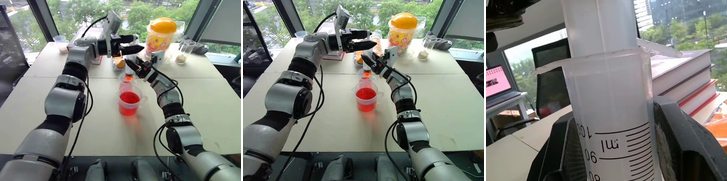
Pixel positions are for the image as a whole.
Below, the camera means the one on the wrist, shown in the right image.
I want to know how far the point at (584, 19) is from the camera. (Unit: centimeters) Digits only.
8.0

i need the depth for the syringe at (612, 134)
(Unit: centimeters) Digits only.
8.1

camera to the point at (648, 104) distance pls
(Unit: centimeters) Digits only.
8.5

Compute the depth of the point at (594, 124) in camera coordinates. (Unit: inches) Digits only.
3.2

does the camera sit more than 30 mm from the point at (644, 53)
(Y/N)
Y

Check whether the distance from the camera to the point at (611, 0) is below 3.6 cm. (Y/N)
N

